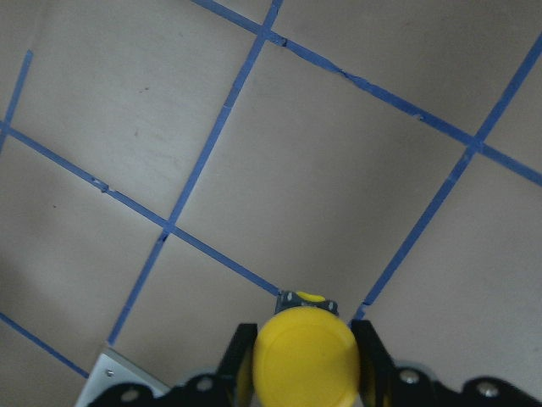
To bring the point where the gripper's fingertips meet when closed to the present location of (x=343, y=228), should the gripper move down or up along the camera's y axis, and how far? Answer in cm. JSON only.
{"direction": "up", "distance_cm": 3.1}

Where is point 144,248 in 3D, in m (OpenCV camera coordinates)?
(-0.157, 0.054, 0.481)

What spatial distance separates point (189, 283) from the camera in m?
0.477

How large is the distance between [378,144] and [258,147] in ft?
0.412

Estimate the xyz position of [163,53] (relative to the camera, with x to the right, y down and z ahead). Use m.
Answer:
(-0.120, -0.164, 0.432)

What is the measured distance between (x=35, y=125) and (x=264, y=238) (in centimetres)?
31.6

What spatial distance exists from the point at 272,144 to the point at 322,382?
31.3cm

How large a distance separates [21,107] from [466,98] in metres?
0.506

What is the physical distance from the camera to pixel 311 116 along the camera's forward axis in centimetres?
41.0

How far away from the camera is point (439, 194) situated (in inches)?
15.63

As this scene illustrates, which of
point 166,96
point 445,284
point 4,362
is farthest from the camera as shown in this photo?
point 4,362

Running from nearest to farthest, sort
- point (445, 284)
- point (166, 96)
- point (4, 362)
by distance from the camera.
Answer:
point (445, 284) < point (166, 96) < point (4, 362)

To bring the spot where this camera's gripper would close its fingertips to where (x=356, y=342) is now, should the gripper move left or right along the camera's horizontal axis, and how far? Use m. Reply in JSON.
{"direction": "right", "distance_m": 0.019}

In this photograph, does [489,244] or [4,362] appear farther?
[4,362]

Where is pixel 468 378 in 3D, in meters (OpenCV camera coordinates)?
(0.212, 0.189, 0.424)

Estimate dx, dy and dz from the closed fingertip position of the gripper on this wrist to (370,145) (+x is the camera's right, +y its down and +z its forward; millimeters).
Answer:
(88, -117, 243)

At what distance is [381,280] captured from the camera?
0.426m

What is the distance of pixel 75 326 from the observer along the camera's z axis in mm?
525

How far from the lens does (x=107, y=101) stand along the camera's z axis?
0.456m

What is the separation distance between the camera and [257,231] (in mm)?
446

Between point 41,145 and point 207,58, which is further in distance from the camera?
point 41,145

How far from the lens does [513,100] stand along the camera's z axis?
368mm

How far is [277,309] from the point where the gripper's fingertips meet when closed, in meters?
0.022

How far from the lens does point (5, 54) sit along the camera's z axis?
47.4 cm

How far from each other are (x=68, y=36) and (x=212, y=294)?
34.3 centimetres

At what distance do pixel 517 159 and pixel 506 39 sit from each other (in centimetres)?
11.2
